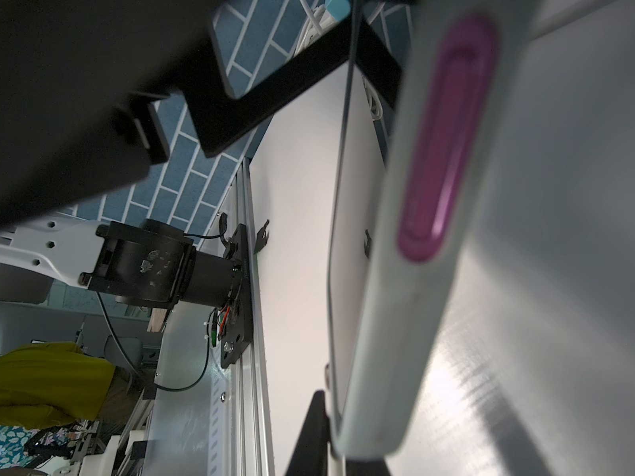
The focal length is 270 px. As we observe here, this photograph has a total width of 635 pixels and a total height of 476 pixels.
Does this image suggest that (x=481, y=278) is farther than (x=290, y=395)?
No

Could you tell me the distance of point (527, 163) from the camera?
0.378ft

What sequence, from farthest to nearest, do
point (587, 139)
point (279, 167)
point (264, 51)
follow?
point (264, 51) → point (279, 167) → point (587, 139)

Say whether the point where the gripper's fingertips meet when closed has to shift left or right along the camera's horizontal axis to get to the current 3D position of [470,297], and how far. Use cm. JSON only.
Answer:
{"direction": "right", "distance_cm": 6.5}

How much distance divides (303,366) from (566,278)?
0.174m

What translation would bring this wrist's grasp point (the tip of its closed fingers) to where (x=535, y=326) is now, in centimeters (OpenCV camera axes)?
(7.8, -2.2, 0.3)

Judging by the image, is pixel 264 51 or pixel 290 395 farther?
pixel 264 51

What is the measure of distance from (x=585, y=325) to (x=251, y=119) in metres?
0.130

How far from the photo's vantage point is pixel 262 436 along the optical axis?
0.739 ft

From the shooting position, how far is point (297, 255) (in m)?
0.269

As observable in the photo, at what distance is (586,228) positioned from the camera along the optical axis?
3.66 inches

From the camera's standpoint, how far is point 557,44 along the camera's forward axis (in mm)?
119

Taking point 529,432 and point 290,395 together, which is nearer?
point 529,432

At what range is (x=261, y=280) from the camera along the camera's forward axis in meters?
0.325

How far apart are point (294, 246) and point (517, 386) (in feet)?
0.702

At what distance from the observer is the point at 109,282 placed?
0.269 meters

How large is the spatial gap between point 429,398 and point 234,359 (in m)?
0.251

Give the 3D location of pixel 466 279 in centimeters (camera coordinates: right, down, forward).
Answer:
(7.0, 1.8, 12.3)

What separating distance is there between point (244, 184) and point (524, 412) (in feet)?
1.639

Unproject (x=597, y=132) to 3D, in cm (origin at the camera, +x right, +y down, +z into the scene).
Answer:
(10.7, -3.8, 9.9)

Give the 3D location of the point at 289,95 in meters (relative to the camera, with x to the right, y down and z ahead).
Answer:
(-0.009, -0.044, 0.090)

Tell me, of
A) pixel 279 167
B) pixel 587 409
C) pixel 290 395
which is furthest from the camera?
pixel 279 167

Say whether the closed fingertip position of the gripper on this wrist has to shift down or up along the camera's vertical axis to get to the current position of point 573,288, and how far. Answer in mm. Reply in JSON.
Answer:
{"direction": "up", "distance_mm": 37}

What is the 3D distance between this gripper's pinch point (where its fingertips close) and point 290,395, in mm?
136

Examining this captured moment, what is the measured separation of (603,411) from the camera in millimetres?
77

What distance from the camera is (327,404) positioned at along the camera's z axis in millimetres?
84

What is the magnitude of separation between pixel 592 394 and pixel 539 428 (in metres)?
0.020
